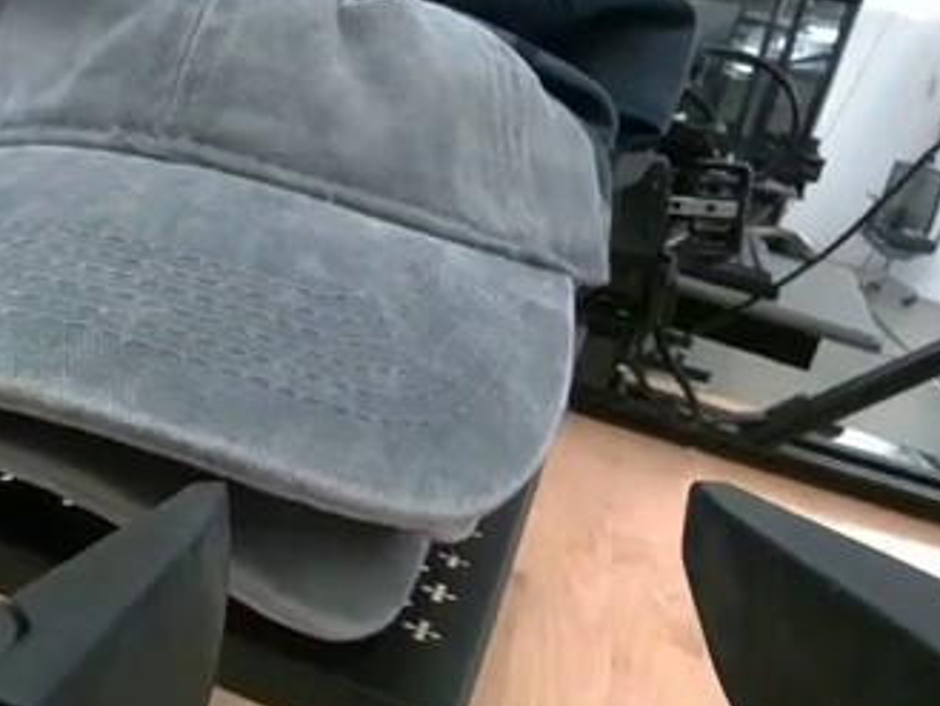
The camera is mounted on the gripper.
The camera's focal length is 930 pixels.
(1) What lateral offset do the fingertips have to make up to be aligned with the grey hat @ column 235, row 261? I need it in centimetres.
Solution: 3.1 centimetres left
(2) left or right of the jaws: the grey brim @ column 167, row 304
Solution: left
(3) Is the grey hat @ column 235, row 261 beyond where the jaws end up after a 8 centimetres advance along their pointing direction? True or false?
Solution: false
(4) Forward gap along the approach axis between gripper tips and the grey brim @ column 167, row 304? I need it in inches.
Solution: ~1.4 inches
